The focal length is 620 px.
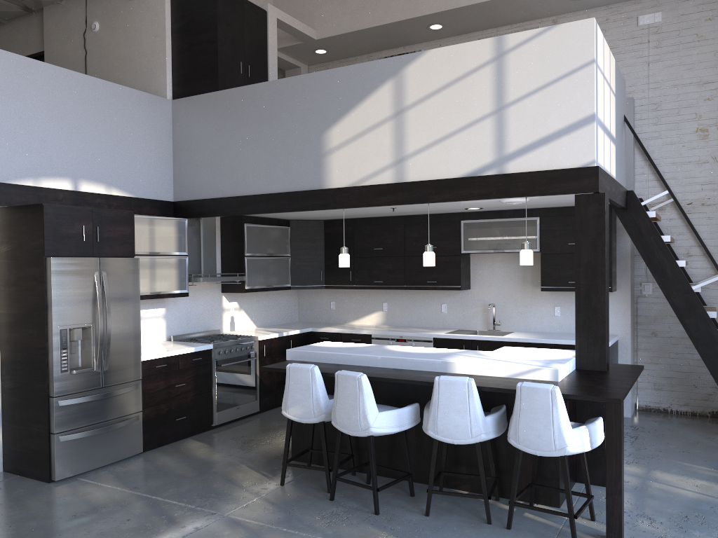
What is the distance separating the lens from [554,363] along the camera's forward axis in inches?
174

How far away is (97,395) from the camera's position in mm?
5080

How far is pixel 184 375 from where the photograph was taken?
6.03 meters

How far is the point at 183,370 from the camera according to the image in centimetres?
602

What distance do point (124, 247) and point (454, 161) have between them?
2958 mm

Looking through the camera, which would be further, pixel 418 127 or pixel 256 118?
pixel 256 118

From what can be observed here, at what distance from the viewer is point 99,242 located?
5.25 meters

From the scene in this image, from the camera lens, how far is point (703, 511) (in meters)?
4.16

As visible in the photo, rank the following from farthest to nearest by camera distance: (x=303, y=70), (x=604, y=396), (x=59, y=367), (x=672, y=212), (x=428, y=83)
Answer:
(x=303, y=70) > (x=672, y=212) > (x=428, y=83) > (x=59, y=367) > (x=604, y=396)

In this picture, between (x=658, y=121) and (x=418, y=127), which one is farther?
(x=658, y=121)

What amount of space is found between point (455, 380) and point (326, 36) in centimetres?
555

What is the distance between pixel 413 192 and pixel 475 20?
3.34 m

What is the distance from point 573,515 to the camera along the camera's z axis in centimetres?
371

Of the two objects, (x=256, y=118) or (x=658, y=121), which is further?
(x=658, y=121)

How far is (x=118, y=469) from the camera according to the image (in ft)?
17.0

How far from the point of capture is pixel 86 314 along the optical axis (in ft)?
16.6

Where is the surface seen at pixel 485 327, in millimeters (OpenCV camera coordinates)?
(1522, 588, 7476)

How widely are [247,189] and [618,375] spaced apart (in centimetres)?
383

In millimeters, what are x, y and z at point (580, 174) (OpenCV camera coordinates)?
(1657, -784, 4656)

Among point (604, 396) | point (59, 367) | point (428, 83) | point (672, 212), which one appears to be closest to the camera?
point (604, 396)

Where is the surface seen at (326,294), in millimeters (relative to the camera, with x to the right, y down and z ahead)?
(-450, 221, 8587)

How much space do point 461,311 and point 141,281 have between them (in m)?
3.75

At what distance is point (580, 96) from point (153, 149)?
426 centimetres
